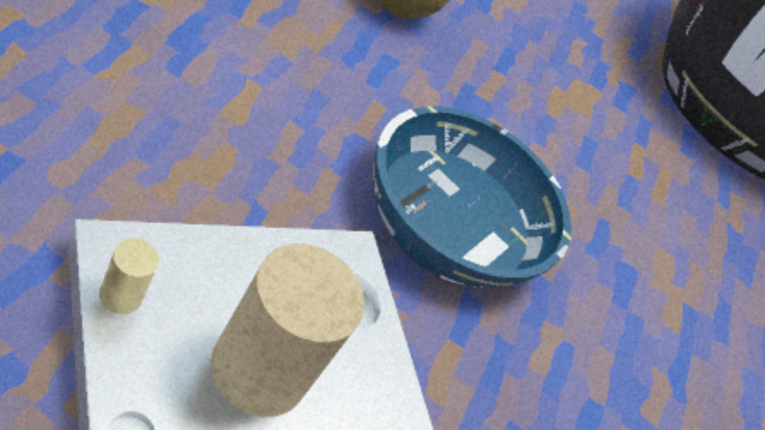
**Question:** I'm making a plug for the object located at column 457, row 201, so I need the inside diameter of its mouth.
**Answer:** roughly 100 mm

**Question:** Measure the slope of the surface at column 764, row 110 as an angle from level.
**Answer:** roughly 78 degrees

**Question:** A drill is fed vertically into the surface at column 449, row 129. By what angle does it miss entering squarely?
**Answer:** roughly 70 degrees

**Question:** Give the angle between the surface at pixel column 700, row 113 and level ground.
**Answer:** roughly 65 degrees

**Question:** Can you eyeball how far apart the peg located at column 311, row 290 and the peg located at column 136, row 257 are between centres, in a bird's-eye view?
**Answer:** roughly 62 mm

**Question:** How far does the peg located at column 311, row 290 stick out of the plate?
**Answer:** roughly 58 mm

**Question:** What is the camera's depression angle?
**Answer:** roughly 44 degrees

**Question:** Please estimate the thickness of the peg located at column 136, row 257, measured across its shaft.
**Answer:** roughly 18 mm

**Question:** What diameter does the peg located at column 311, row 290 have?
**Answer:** roughly 41 mm

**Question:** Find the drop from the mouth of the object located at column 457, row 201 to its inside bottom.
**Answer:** roughly 22 mm

